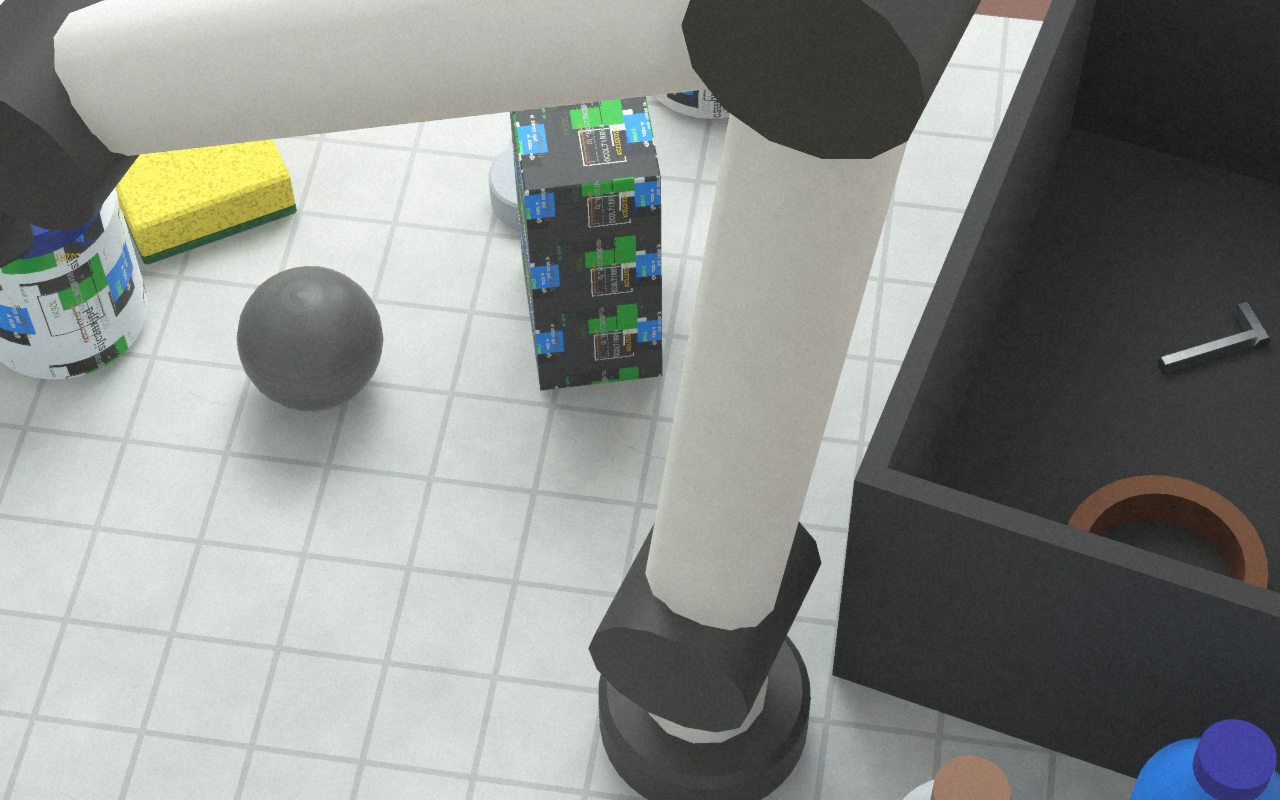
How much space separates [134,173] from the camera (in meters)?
1.28

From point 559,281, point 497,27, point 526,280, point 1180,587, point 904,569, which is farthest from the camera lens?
point 526,280

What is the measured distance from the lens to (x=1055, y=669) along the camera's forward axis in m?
1.06

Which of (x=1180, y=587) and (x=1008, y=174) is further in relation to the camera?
(x=1008, y=174)

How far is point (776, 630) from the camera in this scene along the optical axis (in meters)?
1.01

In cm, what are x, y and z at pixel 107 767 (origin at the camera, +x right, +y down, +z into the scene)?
(-24.7, 17.0, 111.7)

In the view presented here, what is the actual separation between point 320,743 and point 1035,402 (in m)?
0.40

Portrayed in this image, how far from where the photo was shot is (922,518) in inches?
39.50

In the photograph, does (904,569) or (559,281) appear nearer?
(904,569)

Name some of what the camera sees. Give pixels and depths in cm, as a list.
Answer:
- ball (310, 338): 117.5 cm
- sponge (203, 196): 127.0 cm

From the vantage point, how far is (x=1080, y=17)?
47.21 inches

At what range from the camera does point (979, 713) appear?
1115mm

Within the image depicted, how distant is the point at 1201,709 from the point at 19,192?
0.54 m

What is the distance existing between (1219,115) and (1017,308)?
153 millimetres

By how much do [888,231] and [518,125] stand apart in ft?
0.84

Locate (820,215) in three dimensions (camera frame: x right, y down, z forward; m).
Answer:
(0.056, -0.058, 0.752)

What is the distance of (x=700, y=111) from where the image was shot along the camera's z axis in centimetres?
132.8

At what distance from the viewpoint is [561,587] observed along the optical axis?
1169mm
